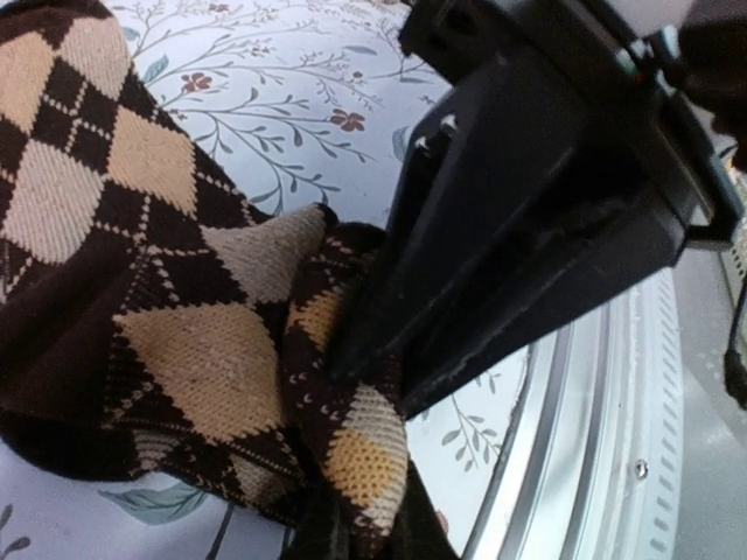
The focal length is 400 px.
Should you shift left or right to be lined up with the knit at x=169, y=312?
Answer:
left
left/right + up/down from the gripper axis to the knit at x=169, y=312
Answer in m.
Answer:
0.049 metres to the left and 0.041 metres up
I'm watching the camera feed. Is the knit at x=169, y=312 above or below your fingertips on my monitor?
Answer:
above
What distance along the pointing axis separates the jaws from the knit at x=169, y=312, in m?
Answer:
0.014 metres
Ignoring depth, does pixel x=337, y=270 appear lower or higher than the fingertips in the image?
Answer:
higher
